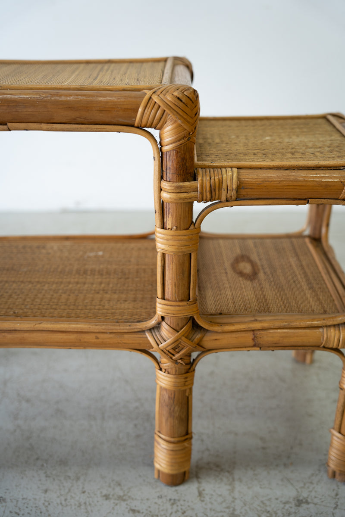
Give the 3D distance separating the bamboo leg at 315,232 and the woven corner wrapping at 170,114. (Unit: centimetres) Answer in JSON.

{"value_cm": 49.3}

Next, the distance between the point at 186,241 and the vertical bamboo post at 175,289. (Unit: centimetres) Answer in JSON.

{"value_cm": 6.8}

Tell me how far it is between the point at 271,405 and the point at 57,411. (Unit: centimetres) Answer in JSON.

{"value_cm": 34.7}

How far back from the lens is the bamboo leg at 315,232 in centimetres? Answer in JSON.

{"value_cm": 127.4}

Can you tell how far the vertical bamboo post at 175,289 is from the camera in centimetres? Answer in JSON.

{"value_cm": 95.5}

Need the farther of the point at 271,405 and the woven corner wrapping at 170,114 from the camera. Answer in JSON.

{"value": "point at 271,405"}

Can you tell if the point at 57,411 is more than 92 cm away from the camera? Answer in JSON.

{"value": true}

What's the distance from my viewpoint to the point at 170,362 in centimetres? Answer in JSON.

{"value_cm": 100.3}

